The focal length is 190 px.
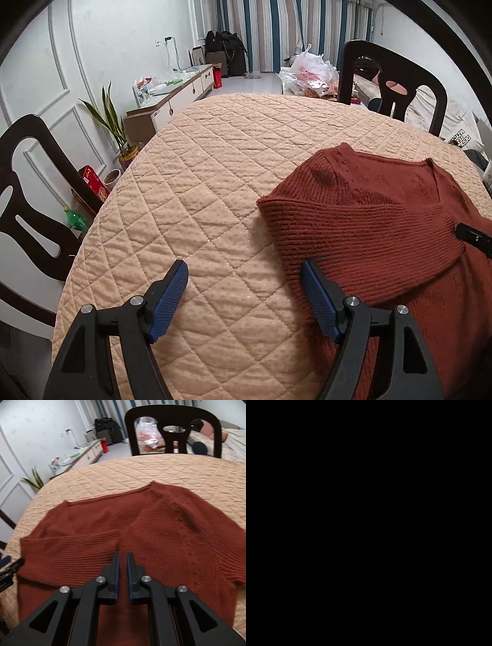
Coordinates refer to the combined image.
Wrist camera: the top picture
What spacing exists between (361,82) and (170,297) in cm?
285.6

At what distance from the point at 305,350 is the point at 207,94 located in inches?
109.91

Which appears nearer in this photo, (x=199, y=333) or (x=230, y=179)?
(x=199, y=333)

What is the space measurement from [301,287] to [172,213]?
12.0 cm

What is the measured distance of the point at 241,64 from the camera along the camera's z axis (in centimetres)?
267.2

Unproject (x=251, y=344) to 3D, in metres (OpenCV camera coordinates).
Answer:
(0.005, 0.082, 0.096)

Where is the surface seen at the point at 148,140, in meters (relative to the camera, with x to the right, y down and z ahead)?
(-0.761, -0.578, 1.316)

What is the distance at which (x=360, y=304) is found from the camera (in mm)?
65

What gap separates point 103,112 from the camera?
3.039ft

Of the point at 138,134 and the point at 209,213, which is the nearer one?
the point at 209,213

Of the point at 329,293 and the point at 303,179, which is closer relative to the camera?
the point at 329,293

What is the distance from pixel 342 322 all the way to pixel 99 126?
1.523 metres

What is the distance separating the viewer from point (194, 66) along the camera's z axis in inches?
75.80

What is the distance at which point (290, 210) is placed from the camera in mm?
125

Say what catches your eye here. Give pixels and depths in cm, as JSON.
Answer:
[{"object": "low sideboard", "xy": [181, 92], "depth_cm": 146.1}, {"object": "round table", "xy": [215, 171], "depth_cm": 18.9}, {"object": "potted plant", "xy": [113, 130], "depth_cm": 102.6}]

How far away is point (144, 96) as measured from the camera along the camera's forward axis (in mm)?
1143

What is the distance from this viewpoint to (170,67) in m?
1.586

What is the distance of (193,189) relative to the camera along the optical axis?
17.4cm
